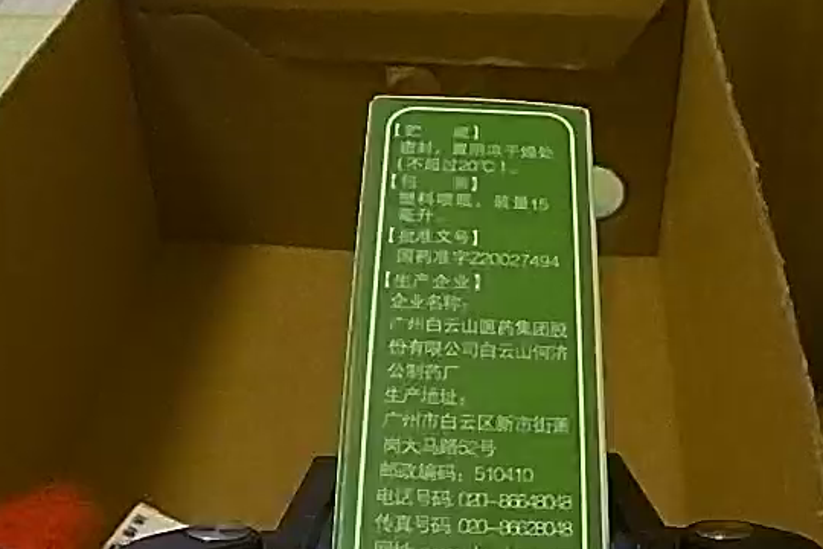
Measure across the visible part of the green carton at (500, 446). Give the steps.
True span ≈ 2.7 cm
Endpoints: (339, 446), (605, 446)
Apparent span = 605 - 339 = 266 px
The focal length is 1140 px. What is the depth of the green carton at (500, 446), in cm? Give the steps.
Distance = focal length × true span / apparent span = 1140 × 2.7 / 266 = 11.6 cm
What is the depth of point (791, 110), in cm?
80.8
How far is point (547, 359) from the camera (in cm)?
11.9
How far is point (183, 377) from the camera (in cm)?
40.6
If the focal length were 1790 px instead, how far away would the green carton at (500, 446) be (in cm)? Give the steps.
Distance = focal length × true span / apparent span = 1790 × 2.7 / 266 = 18.2 cm
